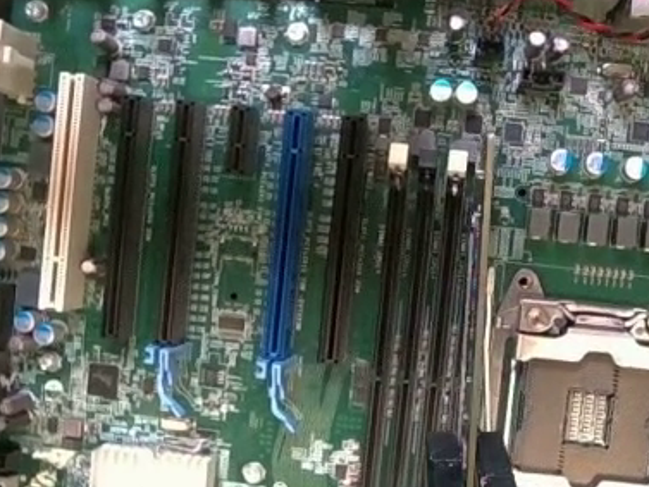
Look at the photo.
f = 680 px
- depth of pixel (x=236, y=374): 26 cm
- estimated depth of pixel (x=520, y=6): 24 cm
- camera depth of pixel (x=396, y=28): 25 cm
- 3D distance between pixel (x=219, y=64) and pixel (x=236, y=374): 12 cm
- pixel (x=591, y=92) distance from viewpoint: 24 cm
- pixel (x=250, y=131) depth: 25 cm
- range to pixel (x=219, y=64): 26 cm
